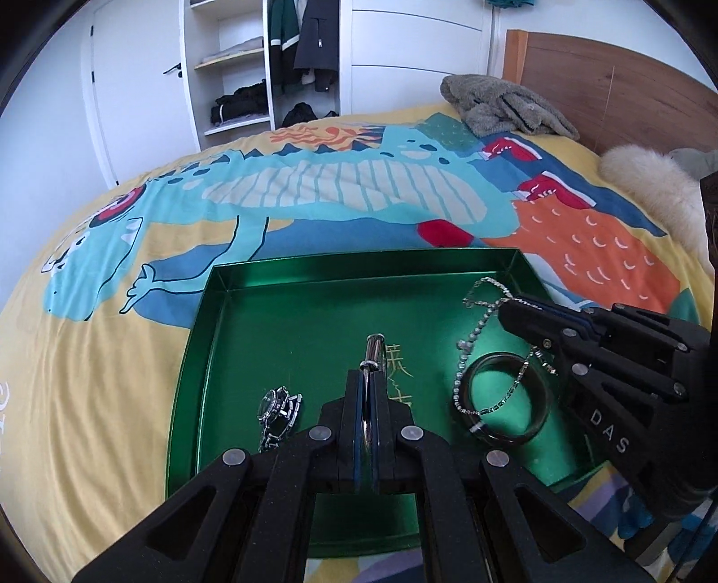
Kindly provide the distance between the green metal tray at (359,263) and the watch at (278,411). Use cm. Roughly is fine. Roughly 14 cm
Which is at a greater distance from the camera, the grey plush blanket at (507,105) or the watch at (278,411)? The grey plush blanket
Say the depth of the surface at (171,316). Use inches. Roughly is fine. Roughly 9 in
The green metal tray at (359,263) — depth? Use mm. Roughly 242 mm
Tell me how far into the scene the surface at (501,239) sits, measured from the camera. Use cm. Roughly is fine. Roughly 29 cm
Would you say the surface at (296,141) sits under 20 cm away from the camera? No
